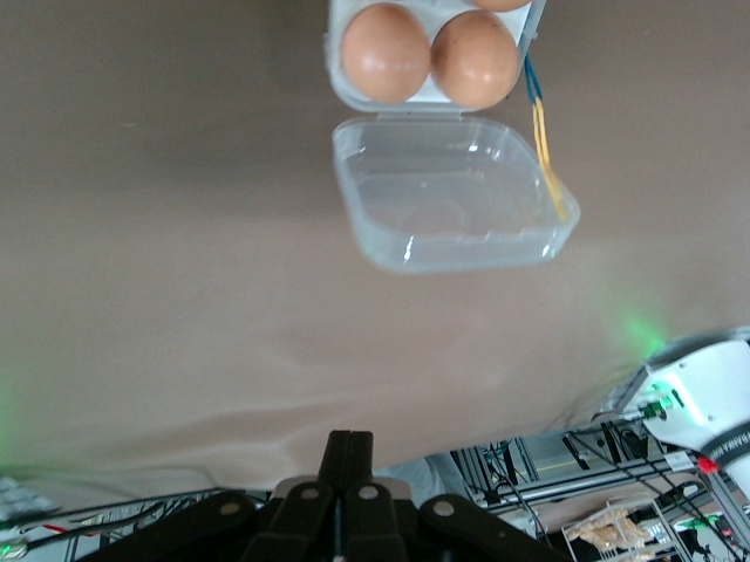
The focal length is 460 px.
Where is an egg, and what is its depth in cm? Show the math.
Position in the image: (383, 41)
Edges: (349, 79), (421, 28)
Apparent size = √((421 - 349)² + (79 - 28)²) = 88 px
Actual size ≈ 3.9 cm
Distance from the camera = focal length · actual size / apparent size = 460 · 3.9 / 88 = 20.4 cm
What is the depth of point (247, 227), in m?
0.327
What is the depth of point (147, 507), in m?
0.672
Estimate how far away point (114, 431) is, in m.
0.495
